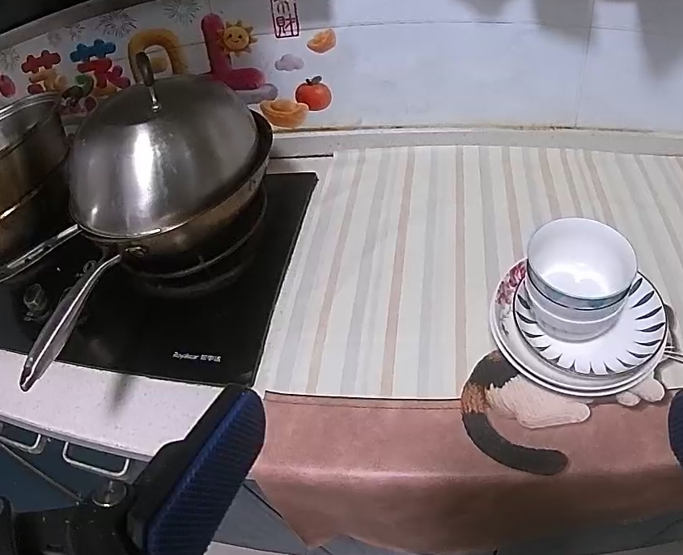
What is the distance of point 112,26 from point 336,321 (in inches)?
25.52

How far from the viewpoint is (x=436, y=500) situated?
1.553 feet

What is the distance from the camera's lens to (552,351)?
1.619 feet

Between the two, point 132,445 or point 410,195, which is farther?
point 410,195

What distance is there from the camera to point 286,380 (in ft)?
1.853

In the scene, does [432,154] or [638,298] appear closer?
[638,298]

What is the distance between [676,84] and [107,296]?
967 mm

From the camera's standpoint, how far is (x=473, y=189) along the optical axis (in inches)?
29.00

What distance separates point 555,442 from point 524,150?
1.716 ft

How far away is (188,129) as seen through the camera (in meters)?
0.557

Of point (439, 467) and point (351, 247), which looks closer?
point (439, 467)

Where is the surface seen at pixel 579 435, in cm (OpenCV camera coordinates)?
(23.5, 16.8, 45.0)

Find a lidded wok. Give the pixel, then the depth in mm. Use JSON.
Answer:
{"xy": [170, 171], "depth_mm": 548}

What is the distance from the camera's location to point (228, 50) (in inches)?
29.55

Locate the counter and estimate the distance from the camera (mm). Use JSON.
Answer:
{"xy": [461, 212], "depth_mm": 705}

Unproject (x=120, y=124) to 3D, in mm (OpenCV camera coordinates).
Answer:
(-273, -171, 534)

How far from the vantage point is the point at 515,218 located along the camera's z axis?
26.87 inches

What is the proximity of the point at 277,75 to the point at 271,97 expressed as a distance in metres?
0.043

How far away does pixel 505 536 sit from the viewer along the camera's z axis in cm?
53.0
